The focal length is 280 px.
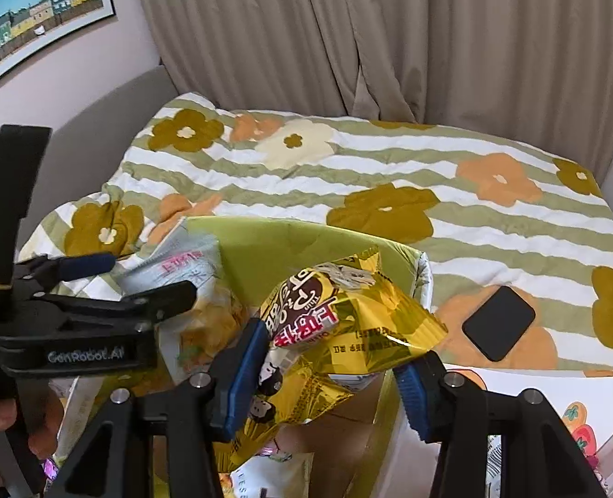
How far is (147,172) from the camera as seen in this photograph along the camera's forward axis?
84.4 centimetres

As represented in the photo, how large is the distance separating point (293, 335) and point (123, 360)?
0.239ft

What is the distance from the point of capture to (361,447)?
210 mm

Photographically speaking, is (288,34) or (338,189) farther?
(288,34)

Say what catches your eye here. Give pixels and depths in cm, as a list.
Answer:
- black phone (499,325): 44.2 cm
- gold bag (338,332): 9.2 cm

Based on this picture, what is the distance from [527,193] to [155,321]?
91.6cm

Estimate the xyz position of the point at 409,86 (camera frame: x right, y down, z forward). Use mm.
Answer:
(394, -642, 927)

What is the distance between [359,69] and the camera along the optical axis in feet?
3.14

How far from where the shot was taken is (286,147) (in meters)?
0.91

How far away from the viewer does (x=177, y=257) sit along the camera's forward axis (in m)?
0.24

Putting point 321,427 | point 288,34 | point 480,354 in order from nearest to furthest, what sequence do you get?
point 321,427
point 480,354
point 288,34

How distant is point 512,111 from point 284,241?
1171 mm

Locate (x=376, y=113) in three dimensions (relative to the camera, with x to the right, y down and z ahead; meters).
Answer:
(0.284, -0.566, 1.060)

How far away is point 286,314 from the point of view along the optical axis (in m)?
0.10

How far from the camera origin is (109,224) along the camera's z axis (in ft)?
2.40

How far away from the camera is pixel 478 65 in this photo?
0.74m

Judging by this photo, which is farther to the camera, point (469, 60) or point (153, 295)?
point (469, 60)

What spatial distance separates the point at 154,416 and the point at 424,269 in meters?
0.19
